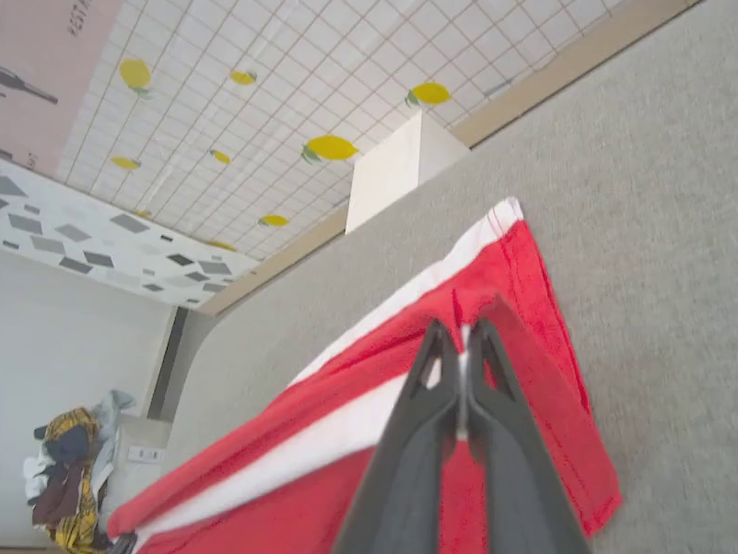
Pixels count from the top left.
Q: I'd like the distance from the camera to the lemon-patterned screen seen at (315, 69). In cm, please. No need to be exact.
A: 84 centimeters
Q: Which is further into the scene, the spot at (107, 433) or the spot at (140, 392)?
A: The spot at (140, 392)
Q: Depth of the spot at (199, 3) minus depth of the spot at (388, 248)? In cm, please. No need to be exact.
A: 39 centimeters
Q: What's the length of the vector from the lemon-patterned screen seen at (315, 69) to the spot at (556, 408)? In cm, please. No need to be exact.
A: 83 centimeters
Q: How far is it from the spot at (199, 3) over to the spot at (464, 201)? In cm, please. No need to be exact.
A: 67 centimeters
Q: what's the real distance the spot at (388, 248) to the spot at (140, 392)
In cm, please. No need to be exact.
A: 198 centimeters
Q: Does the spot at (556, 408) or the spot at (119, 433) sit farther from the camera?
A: The spot at (119, 433)
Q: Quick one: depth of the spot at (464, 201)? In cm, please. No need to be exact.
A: 32 centimeters
